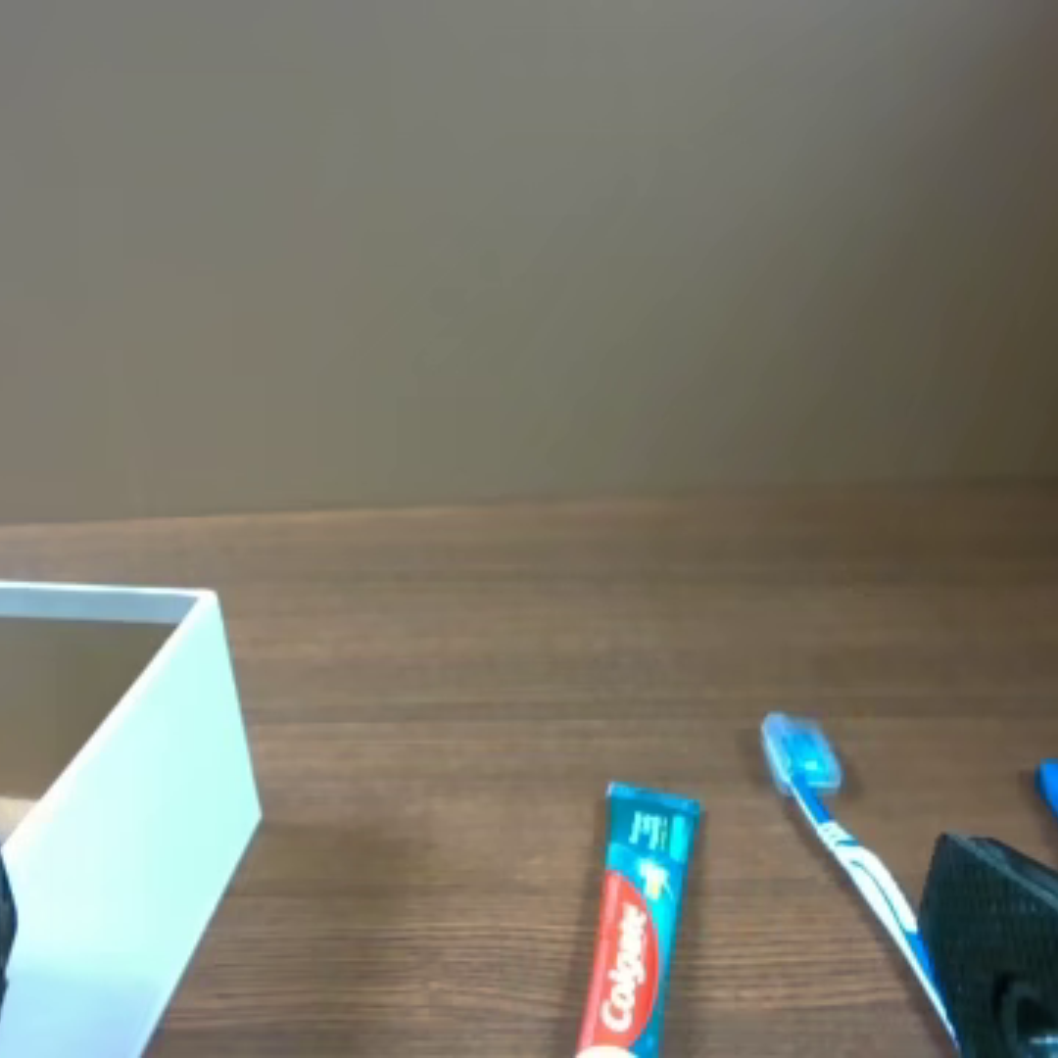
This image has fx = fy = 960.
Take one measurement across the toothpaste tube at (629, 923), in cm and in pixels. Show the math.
Actual size ~ 2.4 cm
Edge pixels: (599, 920), (675, 929)
Size in pixels = sqrt((675 - 599)**2 + (929 - 920)**2) = 77 px
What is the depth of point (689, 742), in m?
0.40
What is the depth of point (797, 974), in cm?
29.7
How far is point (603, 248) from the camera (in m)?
0.56
